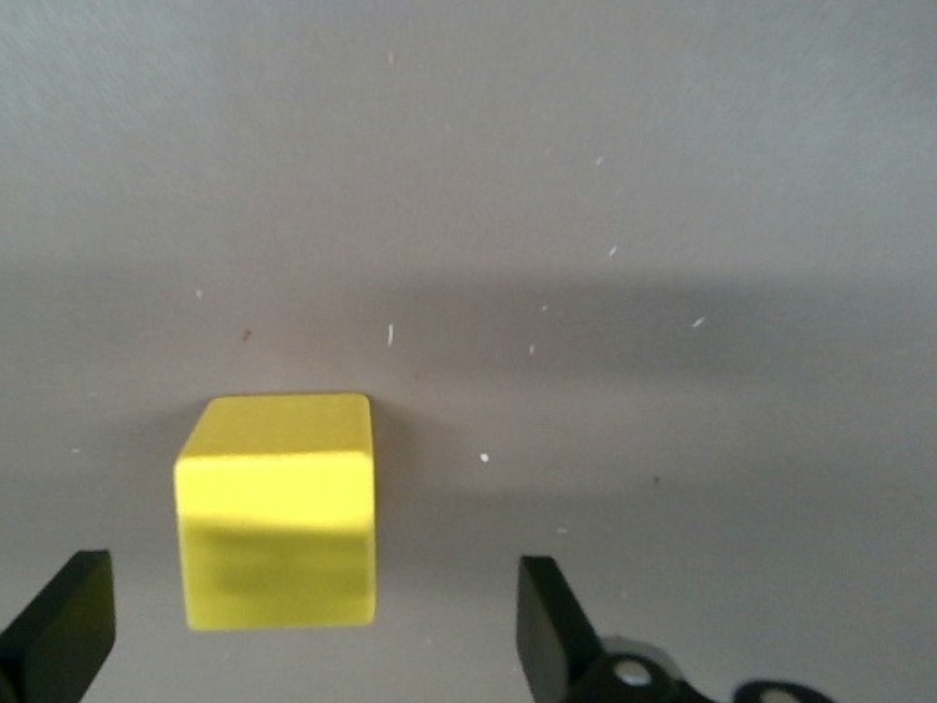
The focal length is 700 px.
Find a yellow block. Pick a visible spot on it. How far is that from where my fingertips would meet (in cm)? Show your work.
Where the fingertips would meet: at (322, 574), depth ≈ 16.4 cm
Yellow block: at (274, 469), depth ≈ 17.2 cm
Ahead = object depth − fingertip depth = 17.2 − 16.4 = 0.8 cm
Right of the fingertips ≈ -1.2 cm
Down from the fingertips ≈ -2.3 cm
Straight-line distance = √(ahead² + right² + down²) = √(0.8² + (-1.2)² + (-2.3)²) = 2.7 cm
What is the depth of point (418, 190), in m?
0.206
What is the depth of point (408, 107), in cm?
20.1
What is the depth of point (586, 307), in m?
0.212
